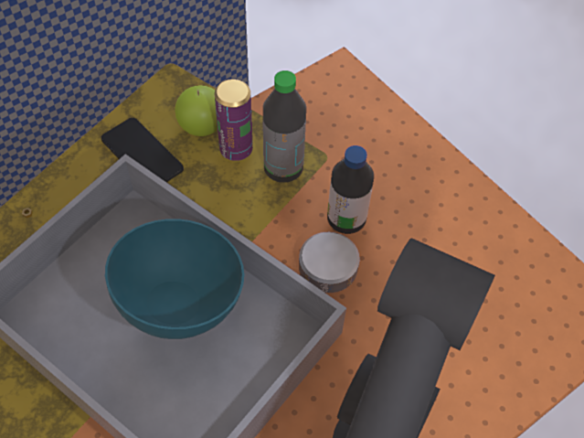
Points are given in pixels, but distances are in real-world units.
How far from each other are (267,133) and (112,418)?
1.484 feet

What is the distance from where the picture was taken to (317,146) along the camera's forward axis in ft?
4.047

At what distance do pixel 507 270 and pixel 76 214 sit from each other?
0.624 metres

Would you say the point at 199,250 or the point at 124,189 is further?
the point at 124,189

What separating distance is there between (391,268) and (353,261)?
0.069 metres

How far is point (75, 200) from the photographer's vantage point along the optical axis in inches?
42.36

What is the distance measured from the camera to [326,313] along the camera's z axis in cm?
102.1

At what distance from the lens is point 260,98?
4.226 feet

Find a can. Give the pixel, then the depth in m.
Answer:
[329, 261], 1.076 m

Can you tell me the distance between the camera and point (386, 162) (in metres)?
1.219

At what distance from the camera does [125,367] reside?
1.016 metres

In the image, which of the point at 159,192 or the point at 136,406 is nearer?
the point at 136,406

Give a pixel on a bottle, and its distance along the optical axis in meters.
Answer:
(350, 191), 1.054 meters

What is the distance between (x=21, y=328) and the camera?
41.10 inches

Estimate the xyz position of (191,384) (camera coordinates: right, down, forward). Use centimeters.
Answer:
(-13.2, 21.8, 100.5)

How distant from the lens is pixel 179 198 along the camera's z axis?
1.081 meters

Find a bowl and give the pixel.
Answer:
[174,278]

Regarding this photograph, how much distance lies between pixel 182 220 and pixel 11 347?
0.288 metres

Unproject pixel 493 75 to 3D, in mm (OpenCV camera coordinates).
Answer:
(616, -440, 2384)

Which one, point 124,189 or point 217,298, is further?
point 124,189
